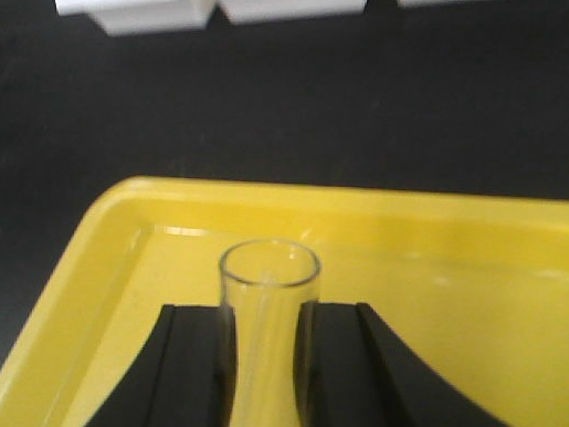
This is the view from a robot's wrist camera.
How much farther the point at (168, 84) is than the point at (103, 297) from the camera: 12.4 cm.
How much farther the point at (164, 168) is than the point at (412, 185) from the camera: 10.1 cm.
